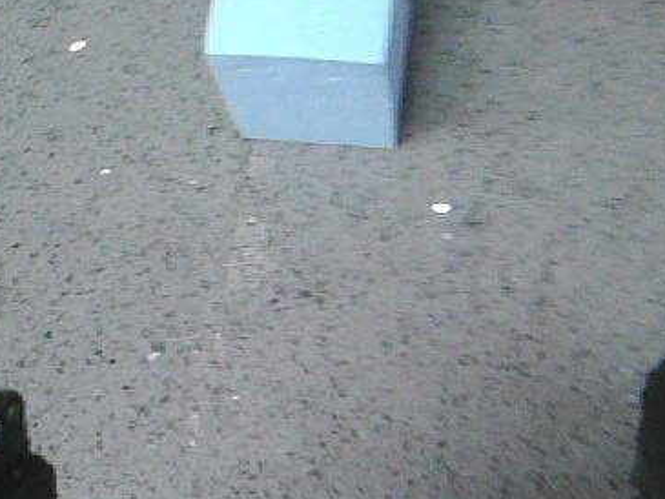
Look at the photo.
range to the surface at (102,283):
325 mm.
distance from camera to the surface at (379,206):
323 mm.
the surface at (157,162) camera distance:
339 mm.
the surface at (323,117) z distance from camera:
312 mm.
viewer distance to the surface at (498,252):
312 mm.
range to the surface at (325,86):
293 mm.
3D distance between the surface at (102,283) and the surface at (498,252):
142 mm.
